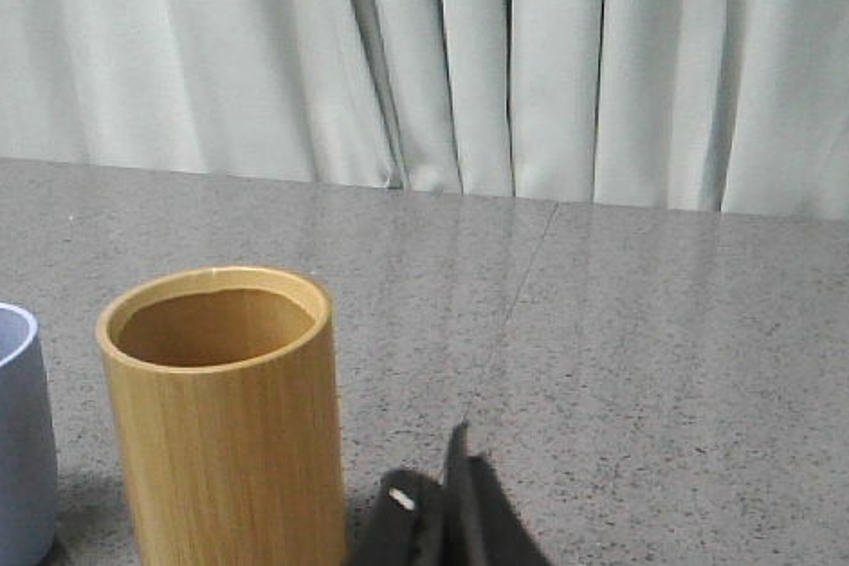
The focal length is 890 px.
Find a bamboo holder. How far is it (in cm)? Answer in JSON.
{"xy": [271, 509], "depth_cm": 31.1}
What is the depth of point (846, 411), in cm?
48.5
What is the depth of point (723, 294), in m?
0.621
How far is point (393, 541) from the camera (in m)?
0.092
